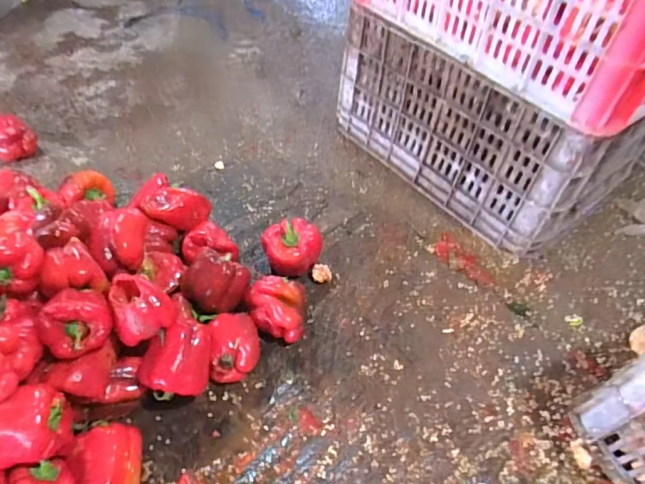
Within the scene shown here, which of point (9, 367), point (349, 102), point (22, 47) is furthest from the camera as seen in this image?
point (22, 47)

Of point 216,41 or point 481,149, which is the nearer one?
point 481,149

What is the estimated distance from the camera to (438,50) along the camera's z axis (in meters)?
0.796

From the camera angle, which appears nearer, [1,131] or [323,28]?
[1,131]

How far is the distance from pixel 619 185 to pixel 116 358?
94.2 centimetres

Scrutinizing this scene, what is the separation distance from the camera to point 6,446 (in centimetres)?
45.8

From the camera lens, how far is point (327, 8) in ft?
4.680

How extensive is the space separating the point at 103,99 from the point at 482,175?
2.704 feet

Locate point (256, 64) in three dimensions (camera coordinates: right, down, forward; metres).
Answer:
(-0.163, -0.436, 1.200)

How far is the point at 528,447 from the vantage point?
661mm

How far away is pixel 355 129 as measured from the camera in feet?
3.447

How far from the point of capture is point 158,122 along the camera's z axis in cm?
104.4

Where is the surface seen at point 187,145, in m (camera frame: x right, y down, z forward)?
(-0.280, -0.201, 1.003)

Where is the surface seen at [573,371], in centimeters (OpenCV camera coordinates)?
(36.1, 18.7, 73.2)

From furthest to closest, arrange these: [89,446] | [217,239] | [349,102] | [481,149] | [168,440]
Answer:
[349,102]
[481,149]
[217,239]
[168,440]
[89,446]

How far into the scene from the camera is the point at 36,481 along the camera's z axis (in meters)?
0.494

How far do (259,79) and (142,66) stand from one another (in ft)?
0.962

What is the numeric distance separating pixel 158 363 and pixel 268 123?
63.9 cm

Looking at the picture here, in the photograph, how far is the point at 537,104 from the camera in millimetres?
701

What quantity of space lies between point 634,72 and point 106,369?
0.713 meters

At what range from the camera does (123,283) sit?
61.1 centimetres

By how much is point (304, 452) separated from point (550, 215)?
20.77 inches

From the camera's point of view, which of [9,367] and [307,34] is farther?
[307,34]
